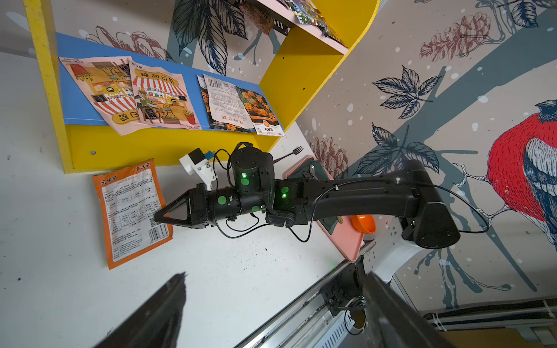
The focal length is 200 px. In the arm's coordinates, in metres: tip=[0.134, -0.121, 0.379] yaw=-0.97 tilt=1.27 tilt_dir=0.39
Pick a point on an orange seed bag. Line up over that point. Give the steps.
Orange seed bag: pixel (133, 211)
Spot straight below the gripper: (155, 336)
Offset right in the image: about -0.112 m
Offset up in the image: about 0.185 m
Image right, in the arm's axes = (cos(yaw), sin(yaw)) = (cos(-0.97), sin(-0.97)) = (0.565, -0.825)
Image up, in the arm's axes = (-sin(yaw), cos(yaw)) = (0.825, 0.565)
Move = offset right * image right + offset up * image up = -0.112 * (0.565, -0.825) + 0.185 * (0.825, 0.565) = (0.089, 0.197) m
Target = tip + move = (0.134, -0.121) + (0.089, 0.197) = (0.223, 0.076) m
Distance to move = sqrt(0.089^2 + 0.197^2) = 0.216 m
Lined up already (within 0.02 m)? 0.216 >= 0.02, so no
